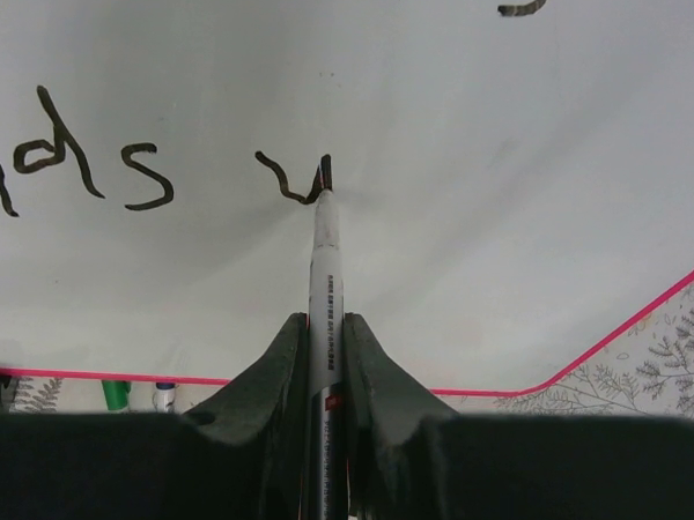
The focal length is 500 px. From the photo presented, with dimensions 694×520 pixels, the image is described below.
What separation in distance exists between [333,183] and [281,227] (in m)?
0.03

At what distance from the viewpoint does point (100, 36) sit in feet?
0.41

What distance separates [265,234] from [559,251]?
0.12 metres

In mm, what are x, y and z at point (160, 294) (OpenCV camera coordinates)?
(-80, 15, 211)

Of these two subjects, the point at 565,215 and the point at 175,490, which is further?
the point at 565,215

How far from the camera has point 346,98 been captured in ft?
0.48

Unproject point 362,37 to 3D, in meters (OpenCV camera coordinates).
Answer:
(0.004, -0.058, 0.131)

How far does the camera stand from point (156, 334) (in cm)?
23.4

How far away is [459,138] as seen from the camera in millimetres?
159

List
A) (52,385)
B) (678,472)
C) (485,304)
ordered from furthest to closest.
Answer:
1. (52,385)
2. (485,304)
3. (678,472)

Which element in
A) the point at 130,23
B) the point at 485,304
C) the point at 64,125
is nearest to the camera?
the point at 130,23

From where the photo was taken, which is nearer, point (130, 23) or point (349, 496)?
point (349, 496)

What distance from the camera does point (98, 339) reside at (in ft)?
0.77

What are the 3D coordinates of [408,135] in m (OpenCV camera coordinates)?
(0.019, -0.039, 0.157)

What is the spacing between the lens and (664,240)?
211 millimetres

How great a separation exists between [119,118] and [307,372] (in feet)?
0.31

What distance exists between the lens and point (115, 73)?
0.13 metres

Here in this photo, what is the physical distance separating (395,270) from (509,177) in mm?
61

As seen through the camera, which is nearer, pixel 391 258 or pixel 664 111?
pixel 664 111

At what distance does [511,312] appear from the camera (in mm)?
244

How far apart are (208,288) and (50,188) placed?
0.237ft

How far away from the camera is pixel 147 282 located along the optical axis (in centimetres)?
20.3

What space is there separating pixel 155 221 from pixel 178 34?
72mm
